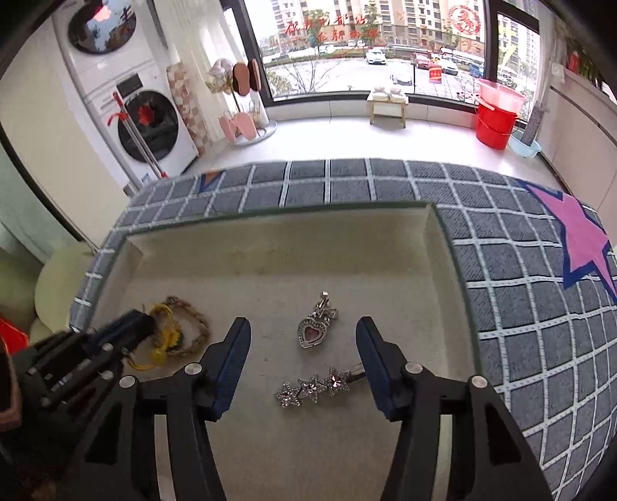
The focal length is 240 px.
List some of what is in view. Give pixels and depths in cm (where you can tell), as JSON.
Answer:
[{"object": "grey checked cloth", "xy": [521, 308]}, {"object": "three-star rhinestone hair clip", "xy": [314, 387], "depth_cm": 11.7}, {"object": "brown braided bracelet", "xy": [202, 326]}, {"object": "beige felt-lined tray", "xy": [270, 239], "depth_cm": 17.5}, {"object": "heart-shaped rhinestone pendant", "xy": [314, 330], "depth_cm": 13.9}]

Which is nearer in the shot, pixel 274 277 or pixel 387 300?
pixel 387 300

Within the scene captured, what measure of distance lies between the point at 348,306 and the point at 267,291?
5.7 centimetres

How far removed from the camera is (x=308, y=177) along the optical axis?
23.2cm

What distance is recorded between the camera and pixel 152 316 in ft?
0.525

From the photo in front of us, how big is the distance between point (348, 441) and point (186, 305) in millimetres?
145

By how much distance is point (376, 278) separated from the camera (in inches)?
6.12

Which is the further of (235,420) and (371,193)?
(371,193)

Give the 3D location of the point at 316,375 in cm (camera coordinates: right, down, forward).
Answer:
(0.8, 6.3, 12.2)

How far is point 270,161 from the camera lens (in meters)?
0.260

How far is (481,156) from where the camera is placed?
1.037 metres

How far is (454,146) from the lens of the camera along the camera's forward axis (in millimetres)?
1119

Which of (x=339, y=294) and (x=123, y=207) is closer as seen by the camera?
(x=339, y=294)

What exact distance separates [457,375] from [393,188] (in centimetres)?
16.7

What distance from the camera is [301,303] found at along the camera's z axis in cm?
15.5

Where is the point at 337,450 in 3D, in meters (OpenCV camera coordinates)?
(0.019, 0.103, 0.100)

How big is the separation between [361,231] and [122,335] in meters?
0.185

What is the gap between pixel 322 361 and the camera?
130 millimetres
